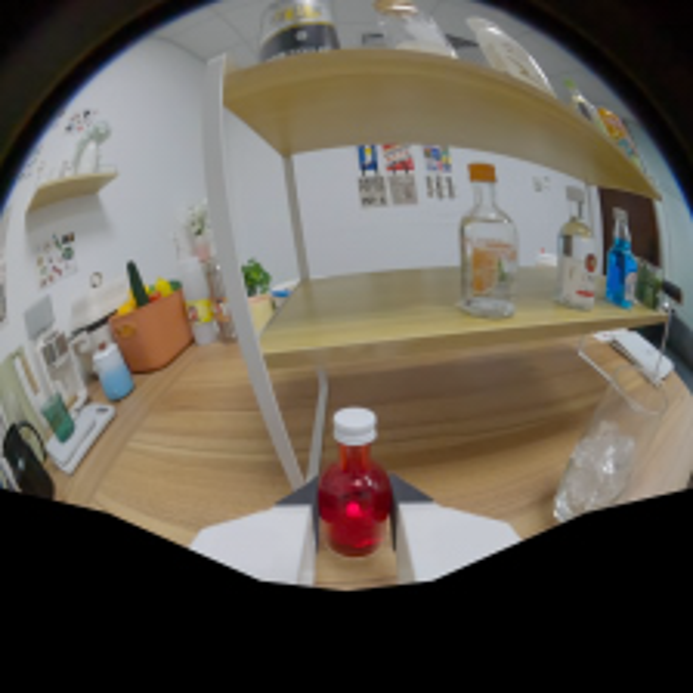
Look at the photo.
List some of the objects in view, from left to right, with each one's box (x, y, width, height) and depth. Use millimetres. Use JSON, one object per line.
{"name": "orange basket", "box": [108, 291, 84, 83], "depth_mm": 471}
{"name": "clear glass bottle", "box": [204, 257, 31, 86], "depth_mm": 551}
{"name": "green potted plant", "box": [241, 260, 31, 71], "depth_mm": 1271}
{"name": "clear glass bottle", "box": [458, 164, 62, 155], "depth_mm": 129}

